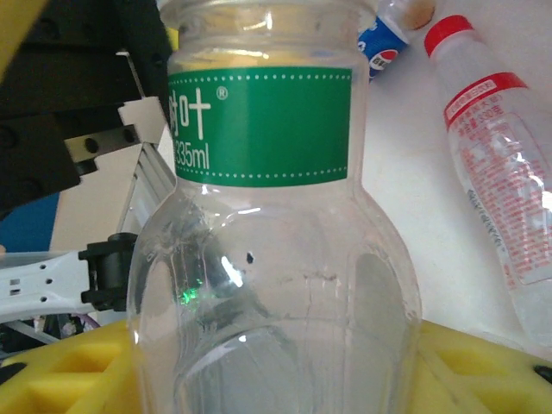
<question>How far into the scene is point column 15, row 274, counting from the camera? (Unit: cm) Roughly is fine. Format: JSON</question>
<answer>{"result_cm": 34}</answer>
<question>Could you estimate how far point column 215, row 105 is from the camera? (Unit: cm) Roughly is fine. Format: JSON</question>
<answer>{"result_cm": 7}</answer>
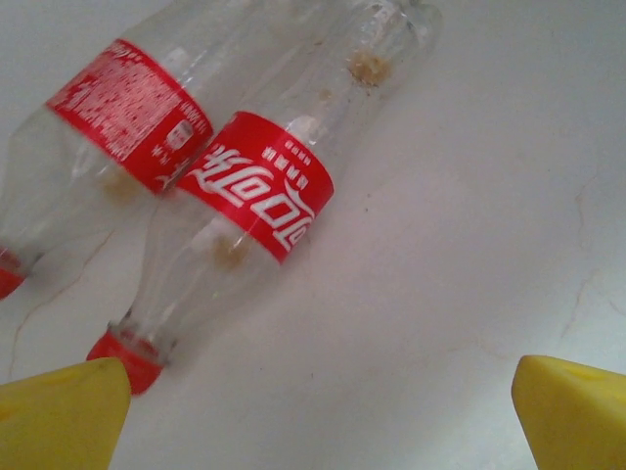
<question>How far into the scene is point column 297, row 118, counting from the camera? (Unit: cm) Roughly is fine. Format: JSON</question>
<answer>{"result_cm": 16}</answer>
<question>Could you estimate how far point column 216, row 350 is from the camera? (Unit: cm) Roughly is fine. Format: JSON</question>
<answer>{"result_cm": 20}</answer>
